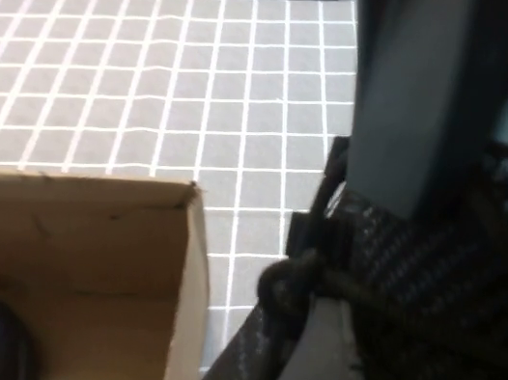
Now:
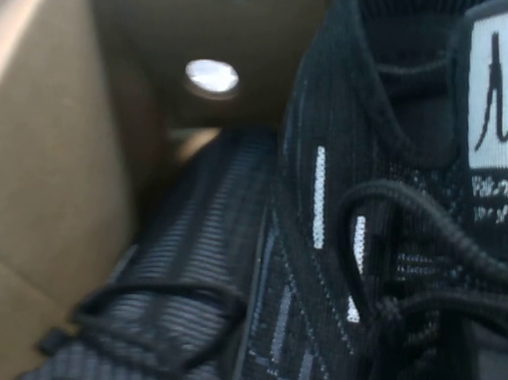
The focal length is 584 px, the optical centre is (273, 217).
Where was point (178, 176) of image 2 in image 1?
out of view
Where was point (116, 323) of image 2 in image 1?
out of view
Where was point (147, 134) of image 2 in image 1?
out of view
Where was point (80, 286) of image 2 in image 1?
out of view
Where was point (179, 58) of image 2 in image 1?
out of view
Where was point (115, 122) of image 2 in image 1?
out of view
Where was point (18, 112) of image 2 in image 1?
out of view
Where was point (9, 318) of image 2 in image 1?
out of view
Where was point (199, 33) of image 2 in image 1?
out of view
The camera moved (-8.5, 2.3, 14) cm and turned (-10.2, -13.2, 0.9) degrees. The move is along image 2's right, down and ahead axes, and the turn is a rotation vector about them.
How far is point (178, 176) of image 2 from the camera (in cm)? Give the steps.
Match in image 1: out of view, so can't triangulate
Estimated depth ≈ 27.8 cm
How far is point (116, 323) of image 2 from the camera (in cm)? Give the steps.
Match in image 1: out of view, so can't triangulate
Estimated depth ≈ 21.1 cm
